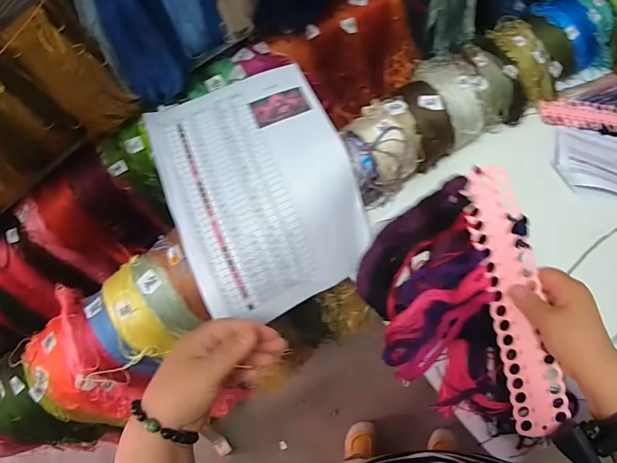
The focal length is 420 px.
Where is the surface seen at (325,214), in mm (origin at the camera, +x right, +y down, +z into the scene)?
(19, -19, 469)

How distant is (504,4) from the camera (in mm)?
627

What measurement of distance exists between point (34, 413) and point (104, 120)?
46.6 centimetres

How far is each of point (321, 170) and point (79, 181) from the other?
33.3 centimetres

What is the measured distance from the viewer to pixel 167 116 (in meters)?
0.500

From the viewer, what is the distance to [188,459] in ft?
1.099

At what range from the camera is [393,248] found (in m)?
0.497

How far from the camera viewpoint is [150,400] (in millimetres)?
320

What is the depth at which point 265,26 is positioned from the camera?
1.614 ft

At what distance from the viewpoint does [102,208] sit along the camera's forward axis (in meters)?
0.543

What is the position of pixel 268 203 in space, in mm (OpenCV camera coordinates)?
(-44, -30, 457)

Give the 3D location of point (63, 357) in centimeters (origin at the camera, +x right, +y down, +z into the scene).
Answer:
(-30.8, 15.3, 43.8)

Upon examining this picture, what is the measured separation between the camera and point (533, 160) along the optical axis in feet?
1.701

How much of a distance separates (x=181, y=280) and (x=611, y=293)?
1.738ft

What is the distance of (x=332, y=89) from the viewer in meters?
0.599
